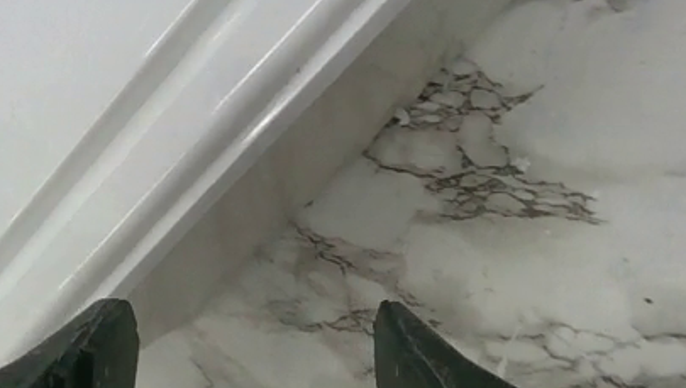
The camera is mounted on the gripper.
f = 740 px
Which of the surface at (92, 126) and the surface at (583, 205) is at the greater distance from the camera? surface at (583, 205)
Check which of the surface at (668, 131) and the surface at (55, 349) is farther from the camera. surface at (668, 131)
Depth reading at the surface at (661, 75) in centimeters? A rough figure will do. 29
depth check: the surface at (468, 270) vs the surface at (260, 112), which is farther surface at (468, 270)
